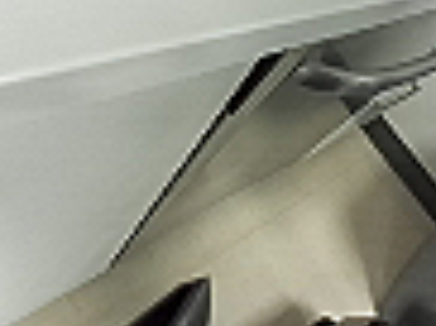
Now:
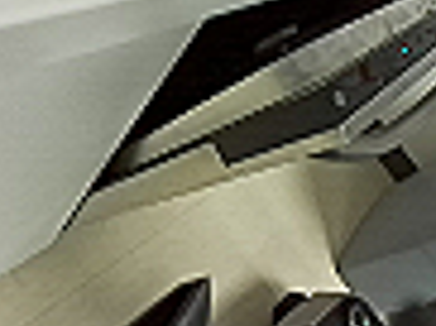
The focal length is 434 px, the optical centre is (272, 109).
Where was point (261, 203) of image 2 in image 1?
[300, 244]
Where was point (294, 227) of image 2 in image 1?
[334, 270]
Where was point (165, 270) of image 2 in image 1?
hidden
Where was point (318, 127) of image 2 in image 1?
moved
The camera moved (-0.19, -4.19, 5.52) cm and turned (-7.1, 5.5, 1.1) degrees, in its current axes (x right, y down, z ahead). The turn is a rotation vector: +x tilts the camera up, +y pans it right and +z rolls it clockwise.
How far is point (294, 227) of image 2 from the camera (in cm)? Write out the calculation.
Match in image 1: (334, 270)
Lens distortion: small
Corrected for the turn = (334, 270) rotated by (7.1, -5.5, -1.1) degrees = (293, 209)
Parallax in y = 209 - 227 = -18 px
Pixels from centre = 209 - 109 = 100 px
Depth = (focal length · move down - pixels from centre · move ahead) / parallax = (434 · (-4.19) - 100 · 5.52) / (-18) = (-1818.46 - 552) / (-18) = -2370.46 / (-18) = 131.7 cm
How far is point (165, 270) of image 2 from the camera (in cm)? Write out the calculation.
Match in image 1: hidden, so can't triangulate
Depth ≈ 104.6 cm
